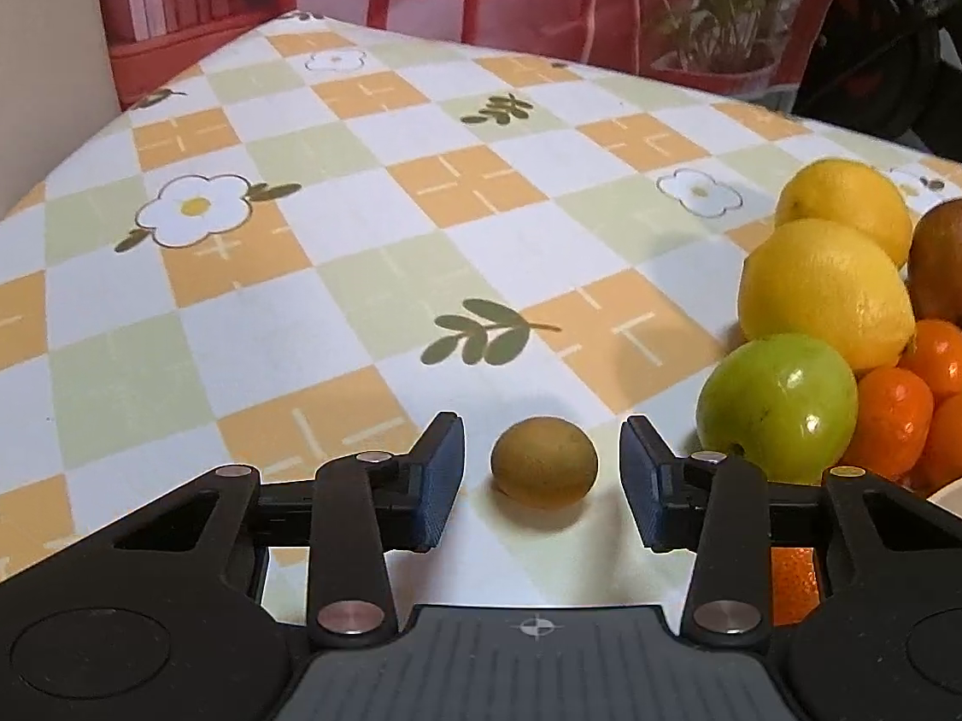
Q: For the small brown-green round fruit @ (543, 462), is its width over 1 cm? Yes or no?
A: Yes.
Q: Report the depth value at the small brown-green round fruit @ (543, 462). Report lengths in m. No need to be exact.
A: Estimated at 0.16 m.
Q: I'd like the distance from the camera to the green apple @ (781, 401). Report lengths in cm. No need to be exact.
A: Roughly 16 cm.
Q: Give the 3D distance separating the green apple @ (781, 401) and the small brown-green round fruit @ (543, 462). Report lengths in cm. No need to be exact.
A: I'd say 6 cm.
